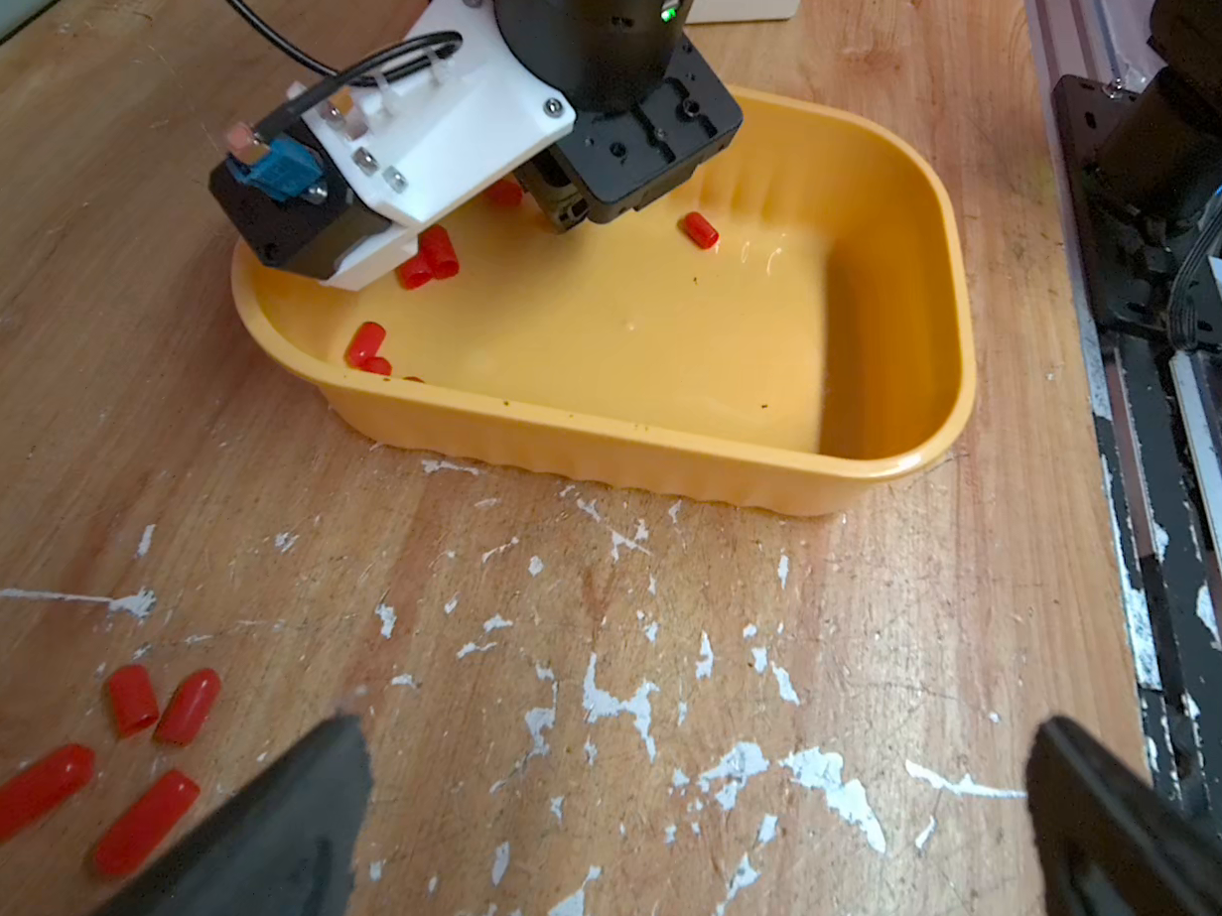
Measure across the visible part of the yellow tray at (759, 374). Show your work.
Real span ≈ 23.1 cm
Edges: (363, 433), (959, 245)
Apparent span = √((959 − 363)² + (433 − 245)²) = 625 px
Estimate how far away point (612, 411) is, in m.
0.272
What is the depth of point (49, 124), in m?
0.303
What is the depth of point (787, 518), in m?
0.261
